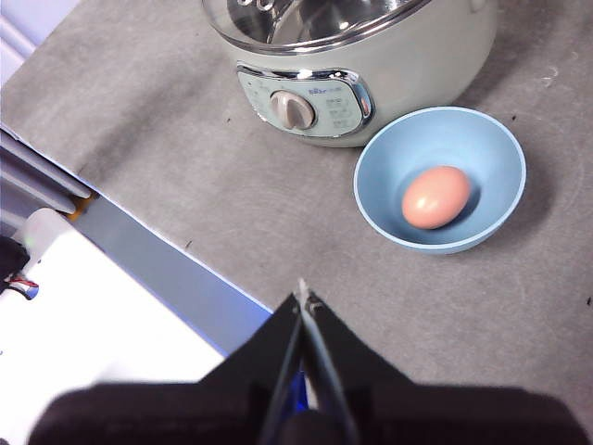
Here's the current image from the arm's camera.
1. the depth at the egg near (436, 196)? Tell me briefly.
Depth: 322 millimeters.
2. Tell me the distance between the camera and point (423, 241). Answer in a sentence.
Point (423, 241) sits about 337 millimeters away.
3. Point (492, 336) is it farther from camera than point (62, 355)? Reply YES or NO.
NO
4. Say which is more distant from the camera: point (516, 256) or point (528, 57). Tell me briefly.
Looks like point (528, 57).
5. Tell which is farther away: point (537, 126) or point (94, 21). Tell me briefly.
Point (94, 21).
